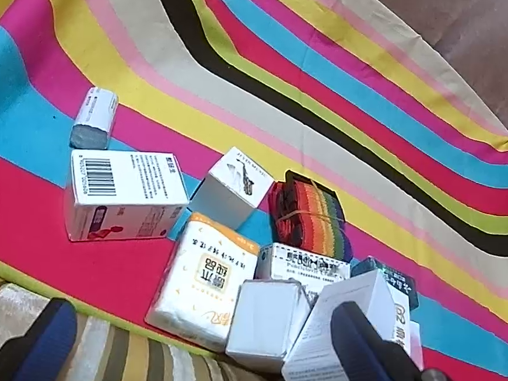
Q1. quick one: does the white cube box at (235, 190) move right or left to get to the rainbow striped roll?
[A] left
[B] right
A1. B

Q2. Toward the bright striped cloth at (258, 32): must the grey-ended box at (95, 124) shift left or right in the frame?
[A] right
[B] left
A2. A

Q3. Relative to the camera, is the rainbow striped roll closer or farther than the bright striped cloth at (258, 32)?
[A] farther
[B] closer
A3. B

Q4. Measured from the camera, is the bright striped cloth at (258, 32) closer or farther than the white cube box at (235, 190)?
[A] farther
[B] closer
A4. A

Q5. Pretend the robot grabs the white cube box at (235, 190) and brings it to the barcode box at (125, 193). Does the gripper carry it left or right in the frame?
[A] right
[B] left
A5. B

Q6. Is the barcode box at (125, 193) positioned on the right or on the left of the tissue pack, as seen in the image?
[A] left
[B] right
A6. A

